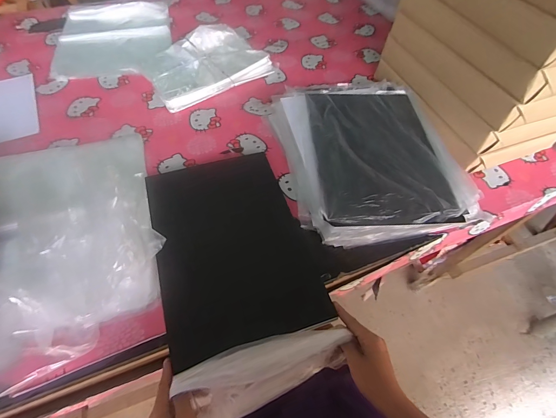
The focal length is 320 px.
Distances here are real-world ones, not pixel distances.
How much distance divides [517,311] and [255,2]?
1.80 m

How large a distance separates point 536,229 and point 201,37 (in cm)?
189.0

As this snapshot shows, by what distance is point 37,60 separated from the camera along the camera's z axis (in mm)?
927

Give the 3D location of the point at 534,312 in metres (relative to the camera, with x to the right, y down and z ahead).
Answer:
(1.233, 0.499, 1.535)

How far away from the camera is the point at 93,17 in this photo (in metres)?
1.07

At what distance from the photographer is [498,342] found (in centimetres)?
141.0

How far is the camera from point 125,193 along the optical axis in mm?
589

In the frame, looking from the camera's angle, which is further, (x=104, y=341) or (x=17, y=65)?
(x=17, y=65)

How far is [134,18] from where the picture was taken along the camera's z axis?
1079mm

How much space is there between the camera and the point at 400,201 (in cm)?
59.4

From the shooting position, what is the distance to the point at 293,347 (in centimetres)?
46.1

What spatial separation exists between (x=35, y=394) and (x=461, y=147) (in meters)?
0.87

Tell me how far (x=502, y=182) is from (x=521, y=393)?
1.14 meters

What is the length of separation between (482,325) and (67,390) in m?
1.59

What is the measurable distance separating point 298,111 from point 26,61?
2.707 ft

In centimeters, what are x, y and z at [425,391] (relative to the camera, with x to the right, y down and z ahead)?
(59.0, 72.9, 127.8)

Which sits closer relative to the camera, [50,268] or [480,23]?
[50,268]

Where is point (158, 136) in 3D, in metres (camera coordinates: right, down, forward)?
(-0.283, -0.172, 0.754)

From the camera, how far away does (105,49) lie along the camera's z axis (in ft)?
3.15

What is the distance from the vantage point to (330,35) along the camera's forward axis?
1056mm

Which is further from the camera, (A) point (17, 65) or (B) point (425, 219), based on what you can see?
(A) point (17, 65)

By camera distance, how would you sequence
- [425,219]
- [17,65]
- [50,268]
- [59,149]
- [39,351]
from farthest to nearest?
[17,65] > [59,149] > [425,219] > [50,268] > [39,351]

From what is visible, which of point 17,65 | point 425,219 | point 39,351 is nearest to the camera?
point 39,351
